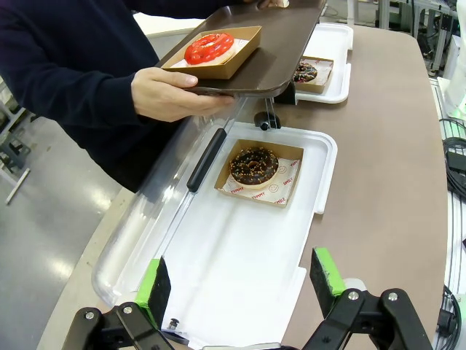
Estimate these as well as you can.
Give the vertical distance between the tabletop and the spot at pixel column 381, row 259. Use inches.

0.0in

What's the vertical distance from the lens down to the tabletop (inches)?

16.9in

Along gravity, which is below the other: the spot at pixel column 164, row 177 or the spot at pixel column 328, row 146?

the spot at pixel column 328, row 146

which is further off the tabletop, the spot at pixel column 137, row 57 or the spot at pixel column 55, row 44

the spot at pixel column 55, row 44

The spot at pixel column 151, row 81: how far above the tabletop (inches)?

10.4in

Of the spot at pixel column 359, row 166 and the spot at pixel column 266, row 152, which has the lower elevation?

the spot at pixel column 359, row 166

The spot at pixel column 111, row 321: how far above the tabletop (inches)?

13.3in

